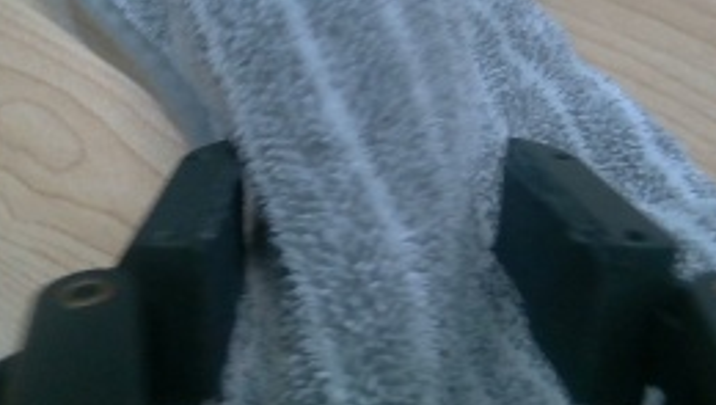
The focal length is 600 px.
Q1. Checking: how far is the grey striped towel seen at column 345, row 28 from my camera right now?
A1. It's 0.093m away.

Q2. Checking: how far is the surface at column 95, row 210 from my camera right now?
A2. It's 0.128m away.

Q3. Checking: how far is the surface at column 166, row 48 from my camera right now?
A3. It's 0.113m away.

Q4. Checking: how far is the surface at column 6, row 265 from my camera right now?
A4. It's 0.124m away.

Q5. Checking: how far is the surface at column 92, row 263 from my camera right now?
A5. It's 0.125m away.

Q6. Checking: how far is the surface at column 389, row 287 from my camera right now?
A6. It's 0.089m away.

